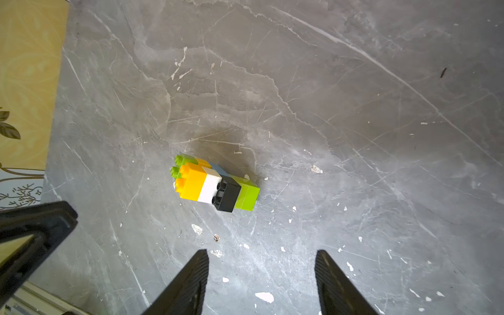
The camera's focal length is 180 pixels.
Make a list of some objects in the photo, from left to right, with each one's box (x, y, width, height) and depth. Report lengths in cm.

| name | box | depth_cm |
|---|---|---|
| colorful toy building block | [175, 162, 32, 39] | 19.2 |
| colorful toy building block | [198, 167, 24, 36] | 20.3 |
| colorful toy building block | [212, 176, 29, 36] | 20.4 |
| colorful toy building block | [230, 175, 30, 36] | 23.6 |

